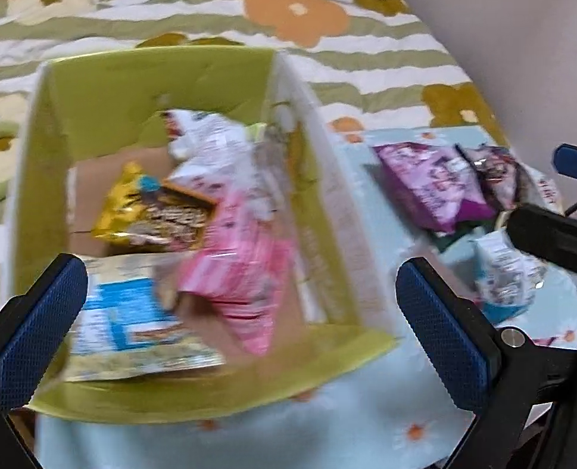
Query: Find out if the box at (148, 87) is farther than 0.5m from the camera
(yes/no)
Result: No
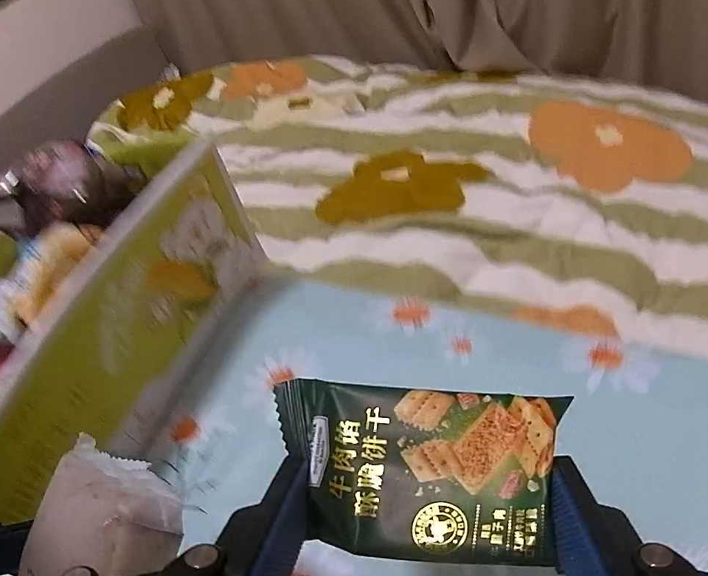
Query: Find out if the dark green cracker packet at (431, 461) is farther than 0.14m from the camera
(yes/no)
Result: No
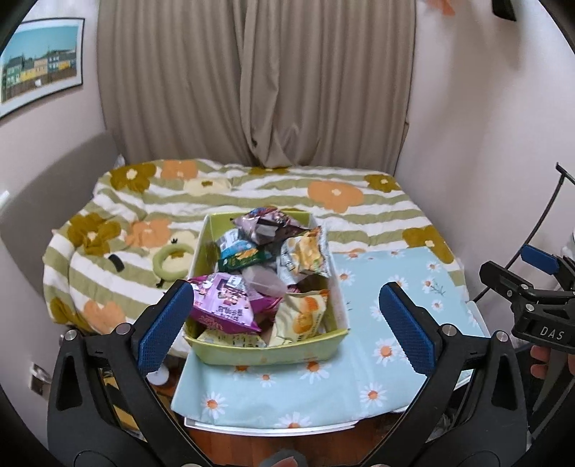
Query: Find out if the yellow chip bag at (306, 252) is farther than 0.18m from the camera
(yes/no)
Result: Yes
